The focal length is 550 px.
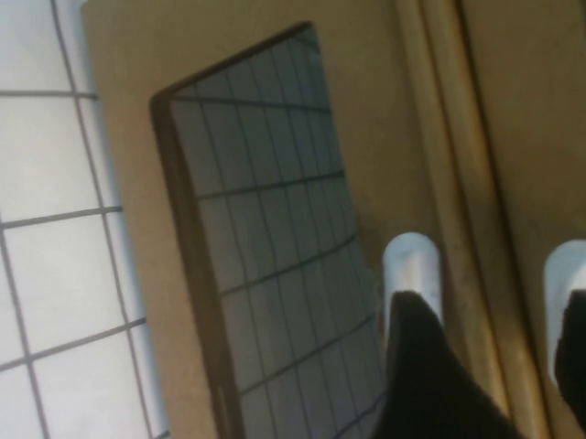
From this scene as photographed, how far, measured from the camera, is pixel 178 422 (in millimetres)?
235

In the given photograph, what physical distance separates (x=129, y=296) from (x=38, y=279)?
0.039 meters

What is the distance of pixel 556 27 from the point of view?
0.493ft

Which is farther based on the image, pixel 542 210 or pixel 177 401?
pixel 177 401

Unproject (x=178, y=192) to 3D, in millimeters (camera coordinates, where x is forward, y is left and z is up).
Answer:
(233, 45, 14)

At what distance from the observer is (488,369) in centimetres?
16.1

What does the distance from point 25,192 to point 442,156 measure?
0.161 metres

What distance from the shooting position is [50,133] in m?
0.235

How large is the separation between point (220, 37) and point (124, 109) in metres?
0.058

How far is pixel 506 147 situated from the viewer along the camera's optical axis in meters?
0.159

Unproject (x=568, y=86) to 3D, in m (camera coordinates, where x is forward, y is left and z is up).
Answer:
(0.150, -0.076, 0.038)

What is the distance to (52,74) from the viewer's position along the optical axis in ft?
0.792

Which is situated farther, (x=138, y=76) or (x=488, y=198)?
(x=138, y=76)

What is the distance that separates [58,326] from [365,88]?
0.149 m

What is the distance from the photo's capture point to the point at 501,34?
0.158m

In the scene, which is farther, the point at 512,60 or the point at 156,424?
the point at 156,424

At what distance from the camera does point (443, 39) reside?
0.163 m

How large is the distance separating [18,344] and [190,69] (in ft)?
0.406

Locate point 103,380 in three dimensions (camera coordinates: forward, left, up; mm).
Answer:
(228, 74, -63)

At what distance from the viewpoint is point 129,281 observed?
24.7cm
